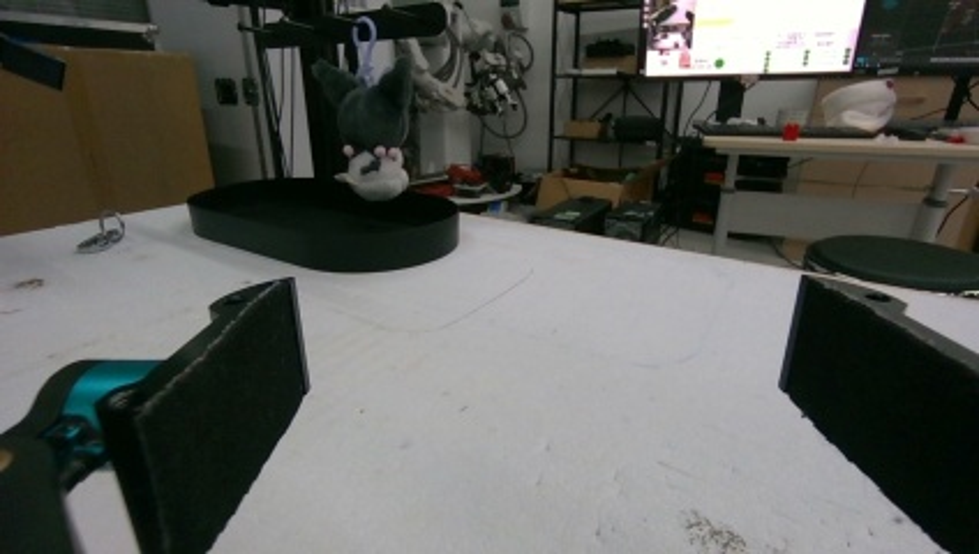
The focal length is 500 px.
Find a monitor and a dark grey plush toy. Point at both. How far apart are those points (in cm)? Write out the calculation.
Monitor: at (712, 38), depth ≈ 152.1 cm
Dark grey plush toy: at (372, 107), depth ≈ 46.1 cm
Gap in the image plane ≈ 97.9 cm
Depth gap = 152.1 − 46.1 = 106.0 cm
Total distance = √(gap in the image plane² + depth gap²) = √(97.9² + 106.0²) = 144.3 cm
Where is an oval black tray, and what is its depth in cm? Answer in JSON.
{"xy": [365, 236], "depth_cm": 37.9}
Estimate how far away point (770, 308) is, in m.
0.32
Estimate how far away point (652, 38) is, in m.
1.59
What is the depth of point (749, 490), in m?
0.18
